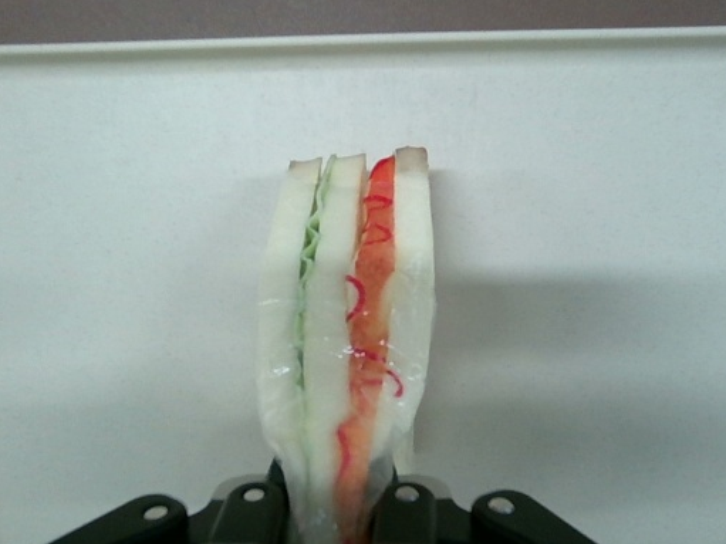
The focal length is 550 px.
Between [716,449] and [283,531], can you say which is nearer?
[283,531]

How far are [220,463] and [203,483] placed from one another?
0.01 metres

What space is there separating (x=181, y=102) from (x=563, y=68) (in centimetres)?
15.0

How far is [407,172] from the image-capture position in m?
0.17

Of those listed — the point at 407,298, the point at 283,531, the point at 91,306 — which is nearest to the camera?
the point at 283,531

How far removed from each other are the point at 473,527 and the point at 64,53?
225 millimetres

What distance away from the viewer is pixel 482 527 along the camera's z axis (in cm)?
10.4

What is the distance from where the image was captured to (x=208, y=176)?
0.733ft

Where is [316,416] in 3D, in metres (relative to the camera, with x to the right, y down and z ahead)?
(-0.011, 0.034, 0.128)

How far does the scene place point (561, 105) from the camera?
21.1cm

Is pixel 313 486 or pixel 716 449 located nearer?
pixel 313 486

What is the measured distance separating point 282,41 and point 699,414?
228 mm

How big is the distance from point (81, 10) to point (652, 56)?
0.730 feet

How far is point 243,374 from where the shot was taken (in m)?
0.23

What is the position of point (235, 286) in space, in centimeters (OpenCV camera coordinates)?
(-5.3, 0.6, 22.9)

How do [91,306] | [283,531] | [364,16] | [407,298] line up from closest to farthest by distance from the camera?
[283,531] → [407,298] → [364,16] → [91,306]

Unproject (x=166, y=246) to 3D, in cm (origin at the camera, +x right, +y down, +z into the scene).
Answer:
(-8.0, -1.0, 22.8)

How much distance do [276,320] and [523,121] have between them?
0.432 ft

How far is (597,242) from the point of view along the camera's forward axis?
0.22 metres

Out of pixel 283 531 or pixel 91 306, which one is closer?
pixel 283 531

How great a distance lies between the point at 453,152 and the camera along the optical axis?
216 millimetres

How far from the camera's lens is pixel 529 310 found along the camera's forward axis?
22.3cm

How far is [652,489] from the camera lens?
231 millimetres
